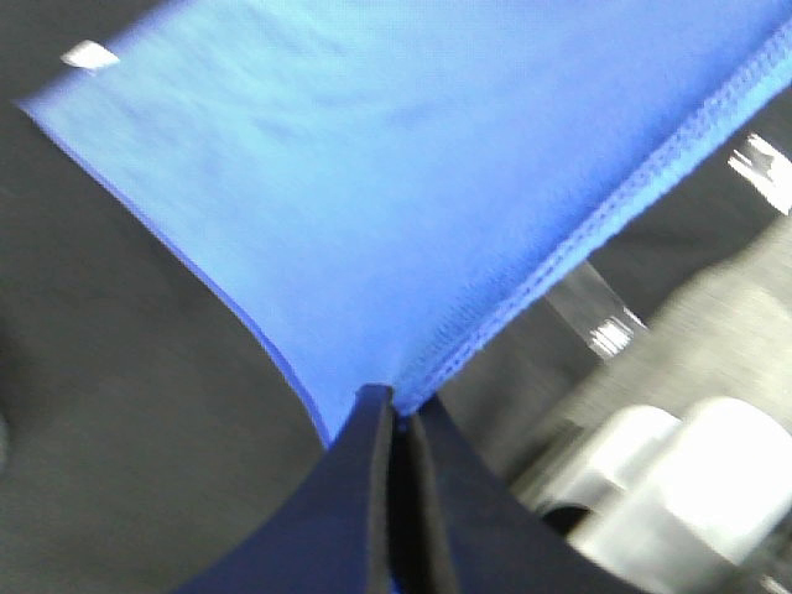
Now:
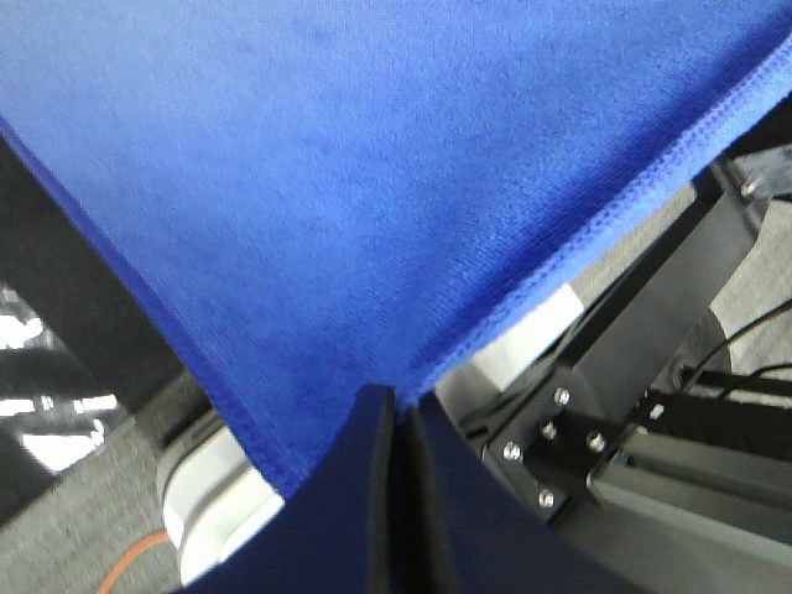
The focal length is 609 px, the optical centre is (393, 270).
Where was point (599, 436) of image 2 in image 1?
out of view
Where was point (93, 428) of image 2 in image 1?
out of view
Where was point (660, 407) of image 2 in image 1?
out of view
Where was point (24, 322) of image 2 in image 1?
hidden
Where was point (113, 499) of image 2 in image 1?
out of view
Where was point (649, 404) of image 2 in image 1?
out of view
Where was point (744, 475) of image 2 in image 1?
out of view
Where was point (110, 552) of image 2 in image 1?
out of view
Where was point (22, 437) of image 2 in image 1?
out of view
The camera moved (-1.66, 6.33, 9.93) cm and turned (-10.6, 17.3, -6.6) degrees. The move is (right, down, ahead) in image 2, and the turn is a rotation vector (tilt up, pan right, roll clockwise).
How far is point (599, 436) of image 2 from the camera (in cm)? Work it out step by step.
Same point in image 1: out of view, so can't triangulate
Estimated depth ≈ 34.6 cm
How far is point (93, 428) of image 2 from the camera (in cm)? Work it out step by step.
Same point in image 1: out of view, so can't triangulate
Estimated depth ≈ 31.3 cm
